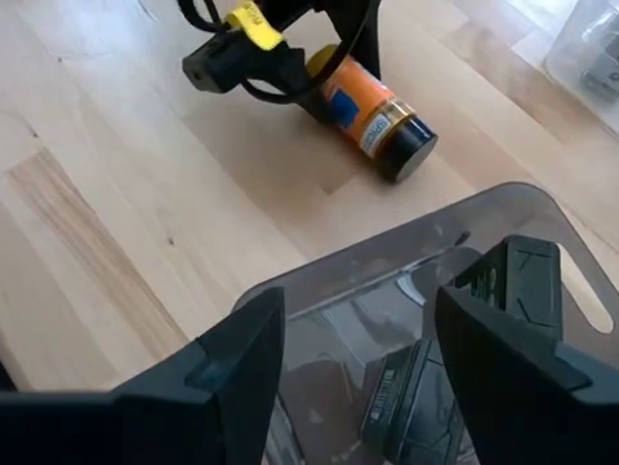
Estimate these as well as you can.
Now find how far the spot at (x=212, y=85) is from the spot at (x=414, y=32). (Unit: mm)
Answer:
228 mm
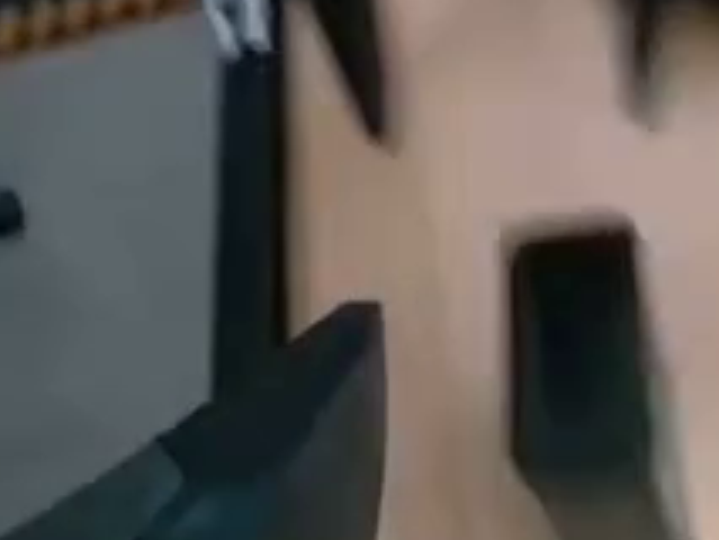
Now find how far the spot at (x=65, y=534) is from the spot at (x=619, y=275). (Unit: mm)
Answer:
187 mm
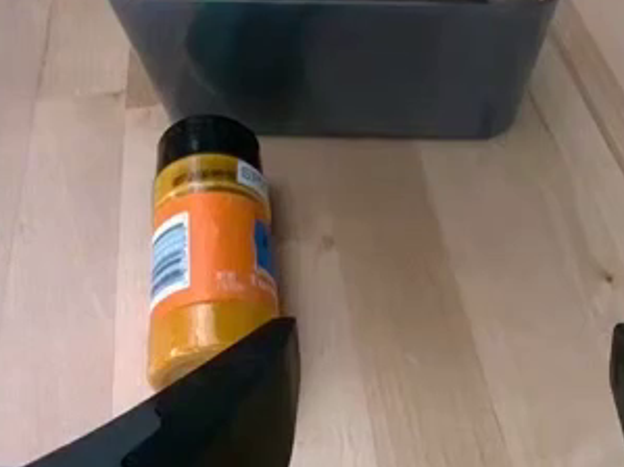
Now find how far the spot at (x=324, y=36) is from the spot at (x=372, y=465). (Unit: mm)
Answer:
175 mm
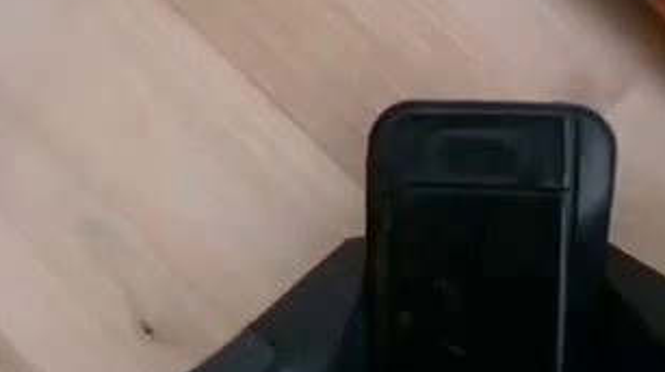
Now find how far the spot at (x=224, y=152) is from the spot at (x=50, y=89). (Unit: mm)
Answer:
52 mm
